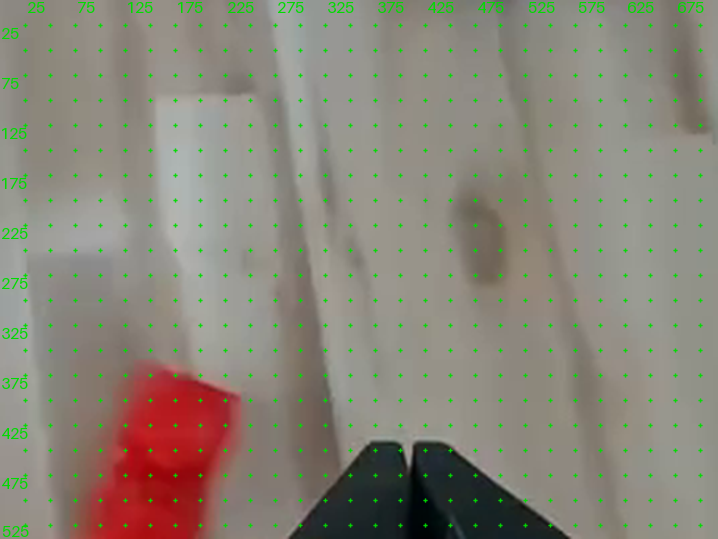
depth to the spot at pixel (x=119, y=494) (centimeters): 23.7
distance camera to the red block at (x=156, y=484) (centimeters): 23.8
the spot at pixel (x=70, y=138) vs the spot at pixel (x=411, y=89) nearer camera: spot at pixel (x=70, y=138)
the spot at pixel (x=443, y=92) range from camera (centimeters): 32.0
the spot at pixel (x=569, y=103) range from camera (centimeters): 33.9
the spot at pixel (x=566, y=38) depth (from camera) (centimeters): 34.6
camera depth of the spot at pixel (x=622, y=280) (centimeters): 32.6
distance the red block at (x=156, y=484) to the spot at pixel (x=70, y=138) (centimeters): 11.0
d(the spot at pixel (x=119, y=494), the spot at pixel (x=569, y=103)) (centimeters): 21.9
